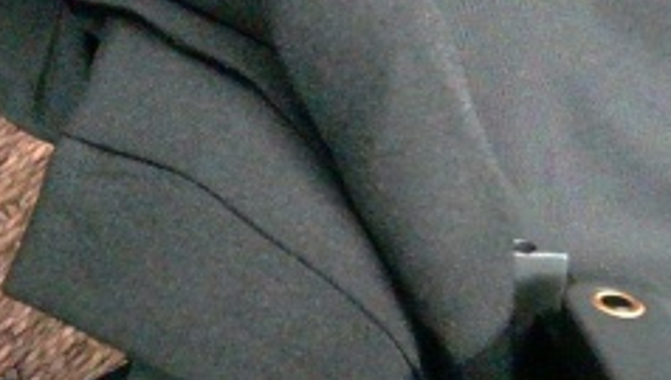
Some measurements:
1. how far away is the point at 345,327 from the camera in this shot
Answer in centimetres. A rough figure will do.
7 centimeters
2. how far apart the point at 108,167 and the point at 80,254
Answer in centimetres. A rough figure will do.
1 centimeter
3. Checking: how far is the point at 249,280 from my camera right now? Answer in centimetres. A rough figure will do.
7 centimeters
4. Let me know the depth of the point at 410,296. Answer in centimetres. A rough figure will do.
7 centimeters
